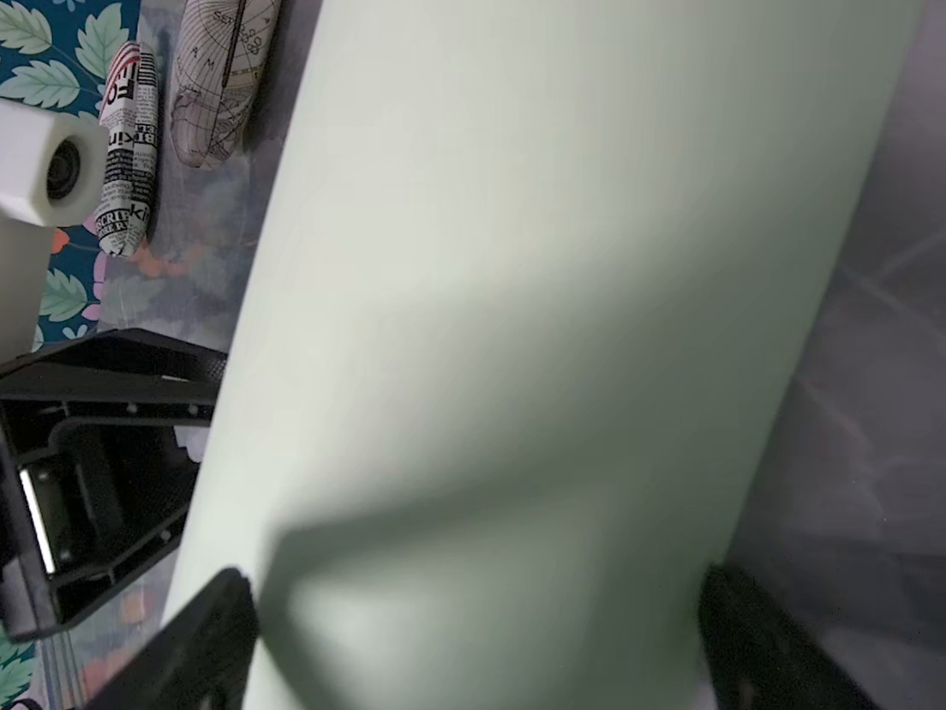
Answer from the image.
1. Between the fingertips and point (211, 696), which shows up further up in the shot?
the fingertips
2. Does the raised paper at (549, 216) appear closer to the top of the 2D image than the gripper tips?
yes
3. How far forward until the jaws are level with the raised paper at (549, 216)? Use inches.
0.4 inches
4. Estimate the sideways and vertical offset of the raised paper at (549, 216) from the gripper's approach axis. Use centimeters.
right by 1.1 centimeters; up by 6.0 centimeters
